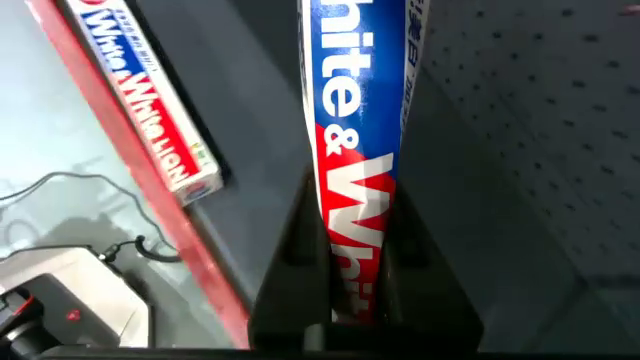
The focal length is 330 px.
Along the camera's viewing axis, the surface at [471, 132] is 36.8 centimetres out.
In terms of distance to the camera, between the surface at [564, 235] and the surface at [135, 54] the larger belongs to the surface at [564, 235].
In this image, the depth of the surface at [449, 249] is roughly 32.1 centimetres.
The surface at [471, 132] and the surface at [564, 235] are 14.1 centimetres apart.
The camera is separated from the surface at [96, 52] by 24.6 centimetres.
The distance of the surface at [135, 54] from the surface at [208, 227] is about 14.4 centimetres.
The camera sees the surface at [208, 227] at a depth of 26.2 centimetres.
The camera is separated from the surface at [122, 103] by 23.8 centimetres.
